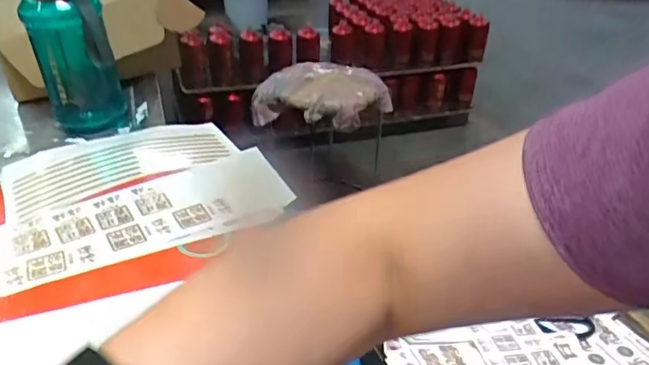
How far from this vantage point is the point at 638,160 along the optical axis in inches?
7.42

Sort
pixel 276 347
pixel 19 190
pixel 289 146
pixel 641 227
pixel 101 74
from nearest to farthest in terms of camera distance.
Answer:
pixel 641 227 < pixel 276 347 < pixel 19 190 < pixel 101 74 < pixel 289 146

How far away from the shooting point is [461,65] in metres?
2.436

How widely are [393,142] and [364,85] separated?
108.8 cm

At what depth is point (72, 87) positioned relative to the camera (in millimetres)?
666

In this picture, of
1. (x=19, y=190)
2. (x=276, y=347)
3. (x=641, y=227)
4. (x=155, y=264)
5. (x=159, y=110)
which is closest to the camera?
(x=641, y=227)

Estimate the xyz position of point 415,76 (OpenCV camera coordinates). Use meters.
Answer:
(0.399, -0.463, 2.344)

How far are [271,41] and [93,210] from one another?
4.414 feet

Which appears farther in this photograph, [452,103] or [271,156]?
[452,103]

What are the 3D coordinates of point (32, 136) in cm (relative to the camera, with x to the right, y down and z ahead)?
(-41.0, -6.5, 74.9)

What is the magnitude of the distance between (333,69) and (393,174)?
1354mm

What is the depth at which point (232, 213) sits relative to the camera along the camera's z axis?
0.543 m

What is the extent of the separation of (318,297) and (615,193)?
0.129 metres

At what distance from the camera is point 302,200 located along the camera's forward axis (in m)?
2.615

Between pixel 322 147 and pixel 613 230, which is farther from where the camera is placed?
pixel 322 147

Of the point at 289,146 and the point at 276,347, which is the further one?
the point at 289,146

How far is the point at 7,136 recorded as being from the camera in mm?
731

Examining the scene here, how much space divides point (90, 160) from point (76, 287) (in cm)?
24.5

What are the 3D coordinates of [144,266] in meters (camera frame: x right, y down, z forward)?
(-0.161, 0.075, 0.479)

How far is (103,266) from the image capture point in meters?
0.471

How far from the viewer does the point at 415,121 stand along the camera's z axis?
2427 millimetres

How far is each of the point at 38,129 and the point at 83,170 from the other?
17.2cm

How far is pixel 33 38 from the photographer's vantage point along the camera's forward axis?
0.652 m
